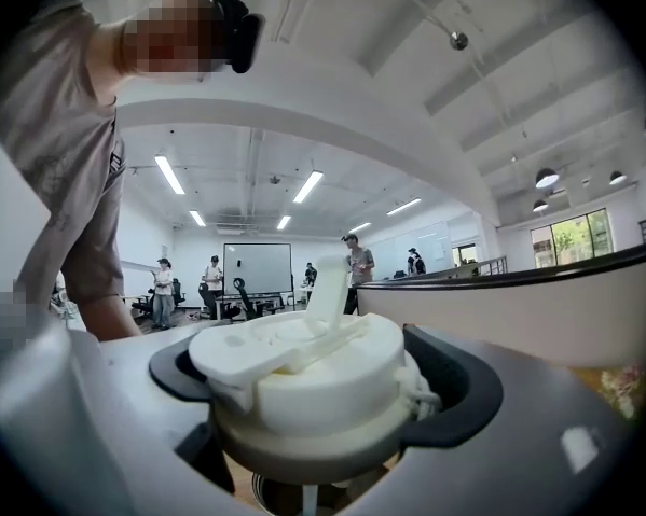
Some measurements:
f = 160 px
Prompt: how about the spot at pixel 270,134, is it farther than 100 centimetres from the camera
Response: Yes

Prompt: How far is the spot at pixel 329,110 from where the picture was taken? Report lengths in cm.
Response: 100.8 centimetres

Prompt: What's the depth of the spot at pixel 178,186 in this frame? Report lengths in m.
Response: 2.301 metres

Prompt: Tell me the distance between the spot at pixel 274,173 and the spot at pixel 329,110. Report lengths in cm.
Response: 310.0 centimetres

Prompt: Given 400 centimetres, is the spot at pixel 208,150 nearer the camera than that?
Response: Yes

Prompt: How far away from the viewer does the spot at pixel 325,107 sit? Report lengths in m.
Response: 0.994 metres

